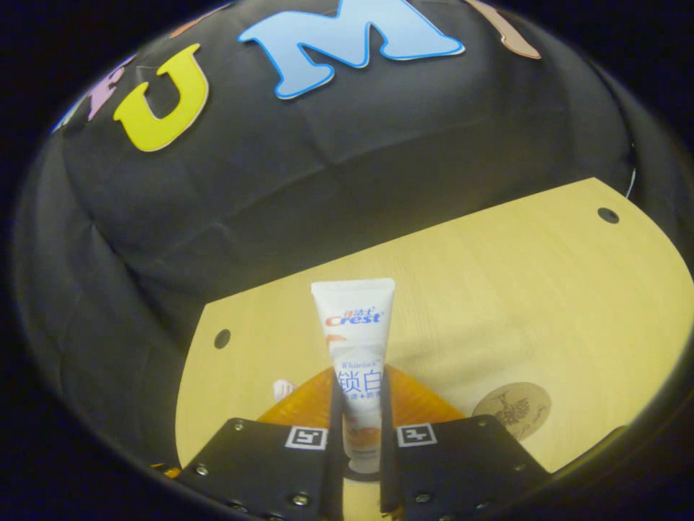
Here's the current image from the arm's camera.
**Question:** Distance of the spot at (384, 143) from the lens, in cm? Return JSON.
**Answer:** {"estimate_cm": 42.1}

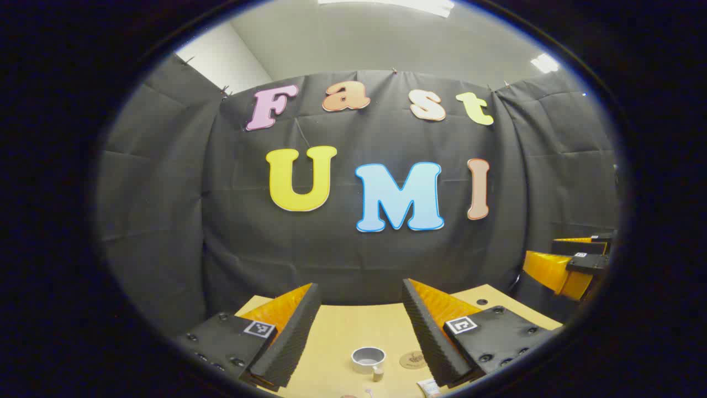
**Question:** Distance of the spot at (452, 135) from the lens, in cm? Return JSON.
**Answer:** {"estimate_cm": 75.0}

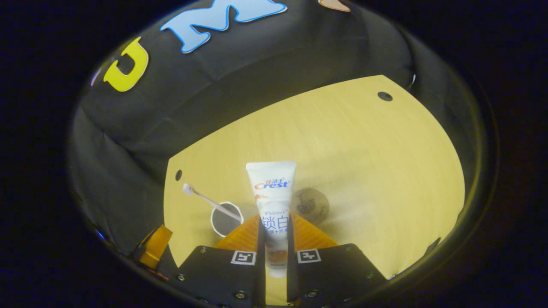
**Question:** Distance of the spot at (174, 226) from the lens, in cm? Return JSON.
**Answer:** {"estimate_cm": 67.2}

